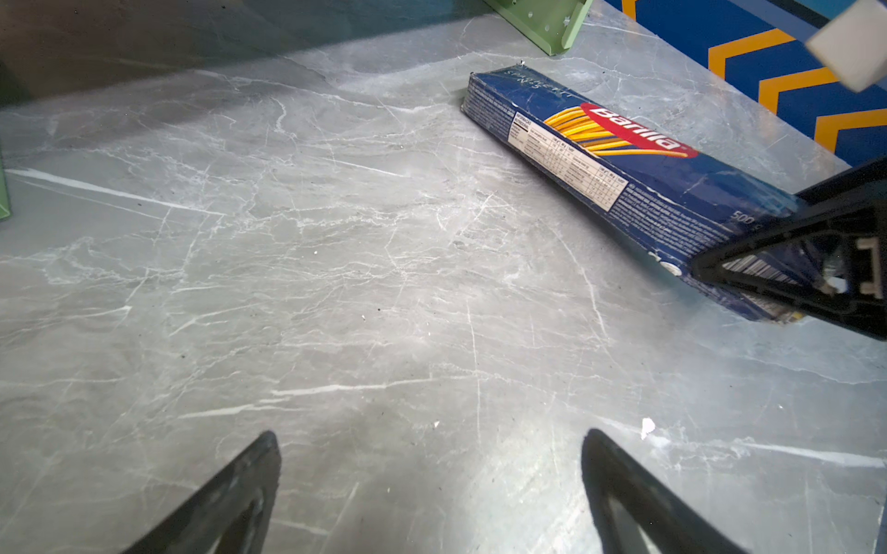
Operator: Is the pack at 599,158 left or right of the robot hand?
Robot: Right for the pack at 599,158.
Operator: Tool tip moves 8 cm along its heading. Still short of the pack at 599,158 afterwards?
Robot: Yes.
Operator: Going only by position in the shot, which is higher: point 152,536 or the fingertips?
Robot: The fingertips are higher in the shot.
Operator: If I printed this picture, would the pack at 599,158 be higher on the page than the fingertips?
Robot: Yes.
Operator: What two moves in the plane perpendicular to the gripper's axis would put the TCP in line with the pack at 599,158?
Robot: It's 12.1 cm to the right and 5.6 cm up in the gripper's frame.
